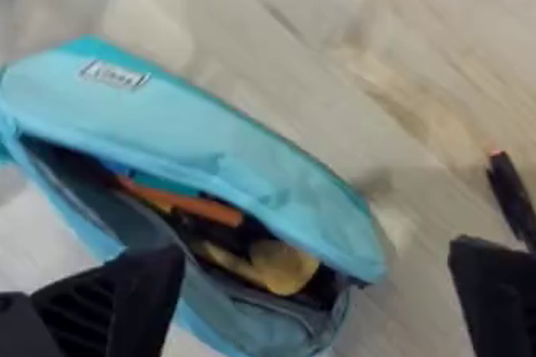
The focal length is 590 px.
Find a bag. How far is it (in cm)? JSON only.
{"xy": [97, 118], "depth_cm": 28.5}
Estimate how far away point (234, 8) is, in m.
0.36
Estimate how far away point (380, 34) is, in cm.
35.3
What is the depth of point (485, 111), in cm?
35.2
